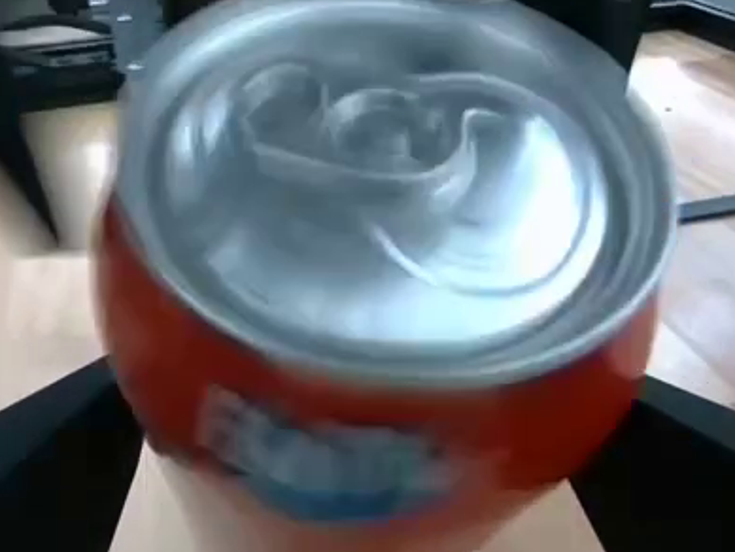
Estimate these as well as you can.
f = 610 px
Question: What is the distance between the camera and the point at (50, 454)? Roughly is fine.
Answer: 3 in

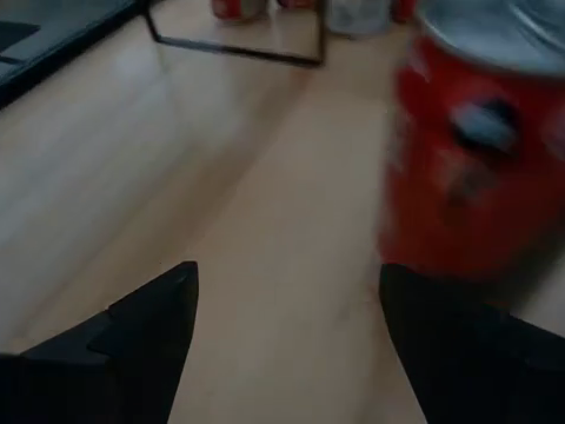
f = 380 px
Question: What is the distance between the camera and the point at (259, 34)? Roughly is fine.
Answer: 15 in

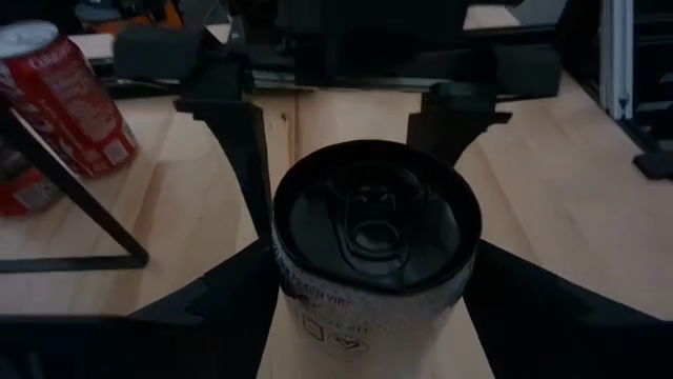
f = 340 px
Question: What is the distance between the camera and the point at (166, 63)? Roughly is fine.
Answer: 5 in

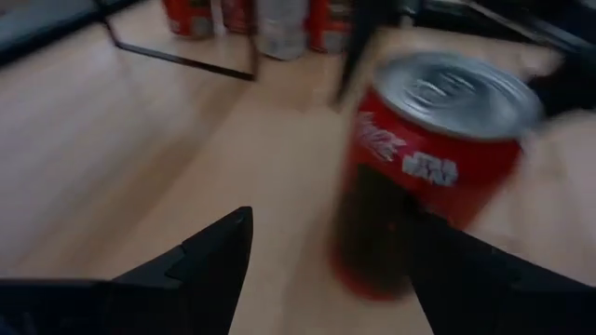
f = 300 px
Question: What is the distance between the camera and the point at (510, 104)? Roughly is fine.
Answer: 4 in

